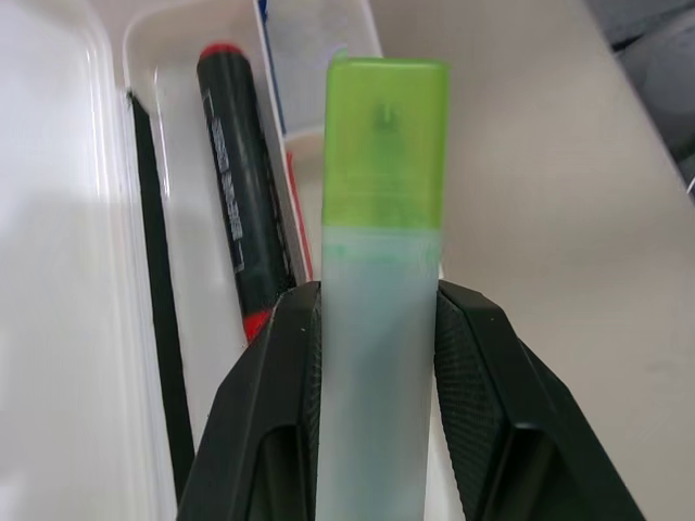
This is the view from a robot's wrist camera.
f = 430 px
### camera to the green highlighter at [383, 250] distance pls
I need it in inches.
about 3.5 inches

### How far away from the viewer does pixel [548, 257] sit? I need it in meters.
about 0.129 meters

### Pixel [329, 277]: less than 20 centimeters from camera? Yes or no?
yes

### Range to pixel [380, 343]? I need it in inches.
about 3.5 inches

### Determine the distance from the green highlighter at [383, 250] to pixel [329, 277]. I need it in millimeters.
about 14 millimeters

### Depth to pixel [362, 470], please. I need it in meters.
about 0.091 meters

